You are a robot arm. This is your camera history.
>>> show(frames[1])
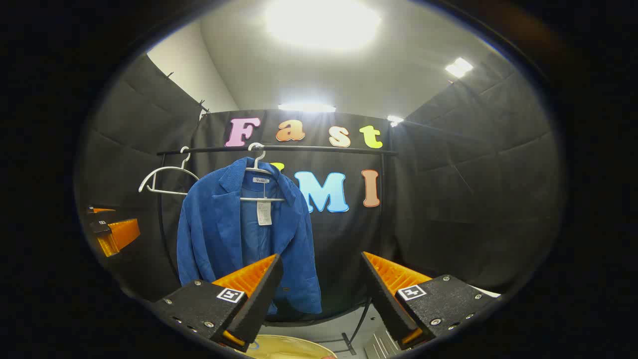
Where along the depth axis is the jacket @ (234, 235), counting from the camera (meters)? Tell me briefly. Approximately 0.344m.
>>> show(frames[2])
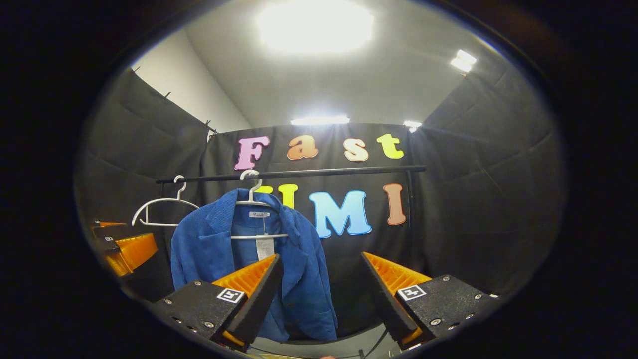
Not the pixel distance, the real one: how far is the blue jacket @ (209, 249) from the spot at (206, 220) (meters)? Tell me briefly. About 0.073m, straight-line.
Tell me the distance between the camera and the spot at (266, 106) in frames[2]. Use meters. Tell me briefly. Close to 2.224m.
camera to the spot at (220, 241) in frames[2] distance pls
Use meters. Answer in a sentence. It's about 0.269m away.
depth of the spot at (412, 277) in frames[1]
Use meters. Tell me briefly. Around 0.080m.
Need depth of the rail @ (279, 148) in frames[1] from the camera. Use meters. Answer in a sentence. It's 0.469m away.
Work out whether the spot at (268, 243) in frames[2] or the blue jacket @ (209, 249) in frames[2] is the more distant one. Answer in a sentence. The spot at (268, 243) in frames[2] is more distant.
